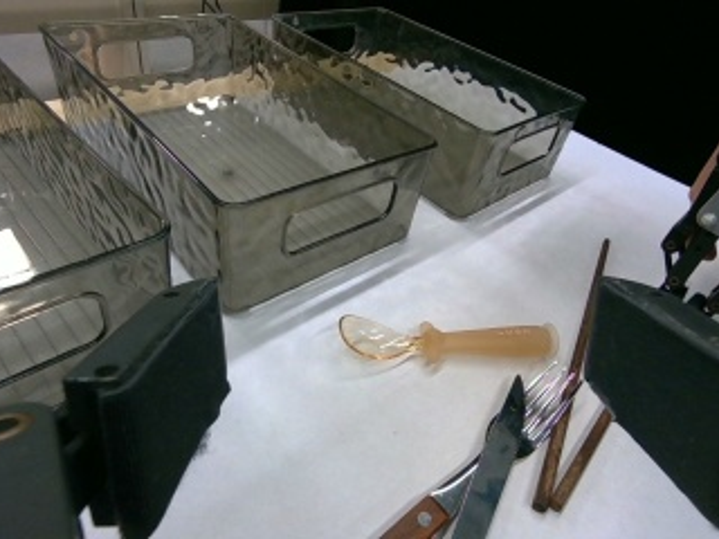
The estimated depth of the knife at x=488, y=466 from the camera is 22 centimeters.
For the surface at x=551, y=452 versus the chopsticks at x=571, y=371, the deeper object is the chopsticks at x=571, y=371.
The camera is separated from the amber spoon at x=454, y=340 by 28 centimeters.
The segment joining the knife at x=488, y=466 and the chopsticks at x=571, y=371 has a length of 9 centimeters.
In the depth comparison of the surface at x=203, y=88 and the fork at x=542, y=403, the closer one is the fork at x=542, y=403.
